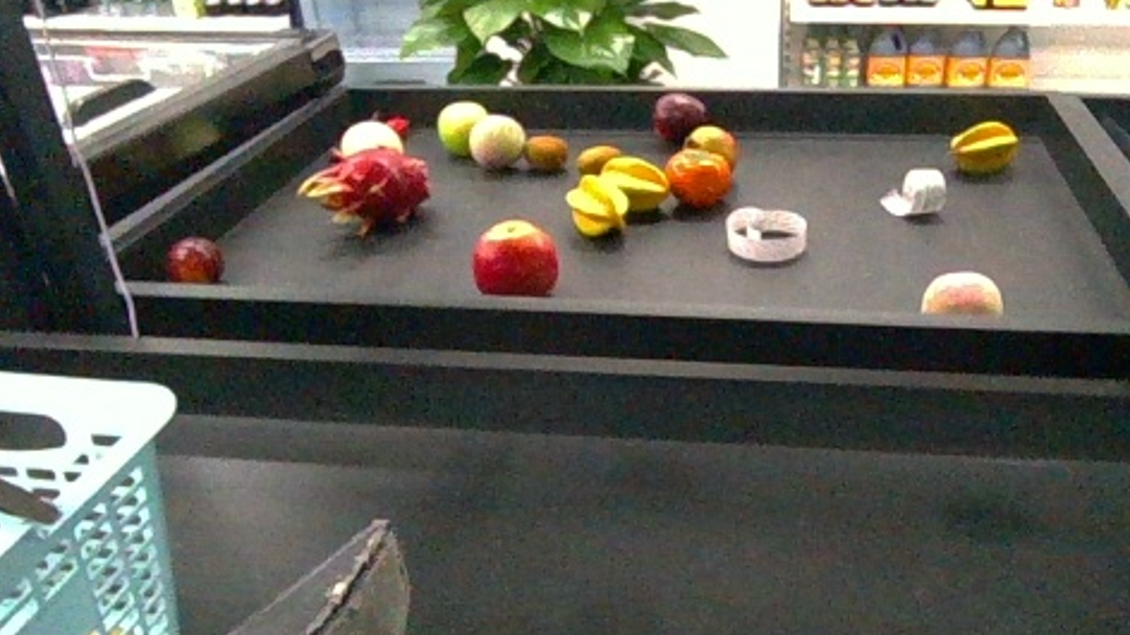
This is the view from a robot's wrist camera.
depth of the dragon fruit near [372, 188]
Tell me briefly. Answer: The distance from the camera to the dragon fruit near [372, 188] is 1.230 metres.
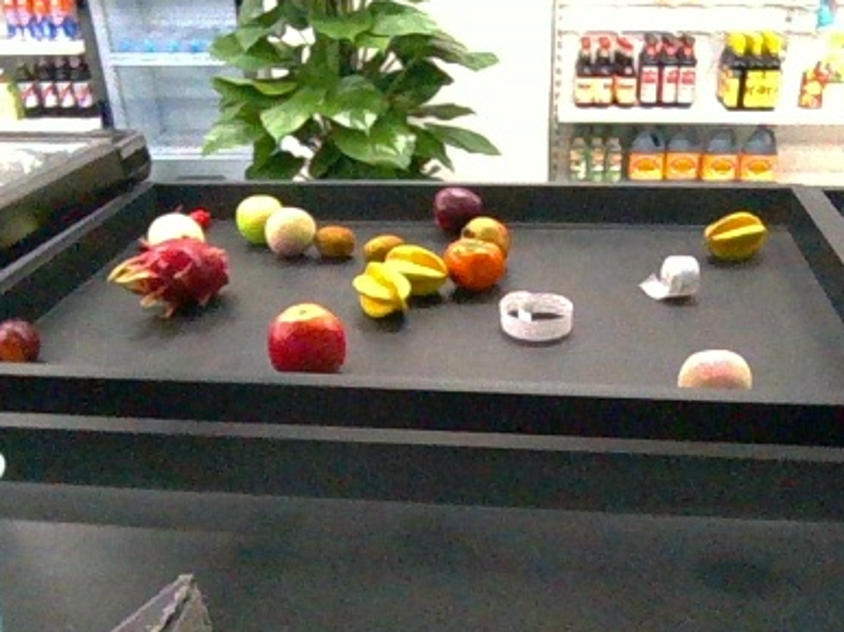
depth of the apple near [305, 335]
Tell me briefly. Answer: The distance from the camera to the apple near [305, 335] is 1.064 metres.
